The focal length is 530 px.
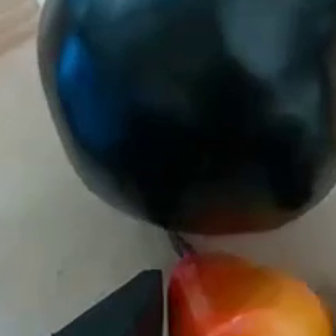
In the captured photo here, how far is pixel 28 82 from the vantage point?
0.415ft

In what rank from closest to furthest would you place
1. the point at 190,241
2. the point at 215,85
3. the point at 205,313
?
the point at 215,85
the point at 205,313
the point at 190,241

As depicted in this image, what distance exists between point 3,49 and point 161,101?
71mm

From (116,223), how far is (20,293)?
2.8cm

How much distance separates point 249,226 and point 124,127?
0.084 feet

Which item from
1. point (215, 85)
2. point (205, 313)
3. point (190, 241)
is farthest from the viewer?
point (190, 241)

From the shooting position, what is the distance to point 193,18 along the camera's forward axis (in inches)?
2.76

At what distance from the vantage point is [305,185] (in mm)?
76

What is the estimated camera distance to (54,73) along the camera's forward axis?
7.7cm

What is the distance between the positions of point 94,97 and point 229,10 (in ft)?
0.07

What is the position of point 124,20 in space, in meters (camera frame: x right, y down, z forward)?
(-0.006, -0.019, 0.071)

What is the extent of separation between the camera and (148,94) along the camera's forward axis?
0.232 ft

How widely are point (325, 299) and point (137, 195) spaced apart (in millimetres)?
56

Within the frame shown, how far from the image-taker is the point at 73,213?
0.12m

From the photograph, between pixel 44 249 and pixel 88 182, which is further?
pixel 44 249

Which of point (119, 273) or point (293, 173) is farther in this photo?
point (119, 273)

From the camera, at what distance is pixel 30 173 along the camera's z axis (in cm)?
12.4

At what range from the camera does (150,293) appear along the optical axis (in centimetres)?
9.4

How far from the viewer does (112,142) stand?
73 mm

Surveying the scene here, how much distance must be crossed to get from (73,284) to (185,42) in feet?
0.23

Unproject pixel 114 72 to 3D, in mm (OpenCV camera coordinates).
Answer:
(-7, -13, 71)

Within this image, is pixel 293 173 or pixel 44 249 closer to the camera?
pixel 293 173

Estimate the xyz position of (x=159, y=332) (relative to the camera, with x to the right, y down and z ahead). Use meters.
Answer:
(-0.001, 0.031, 0.097)
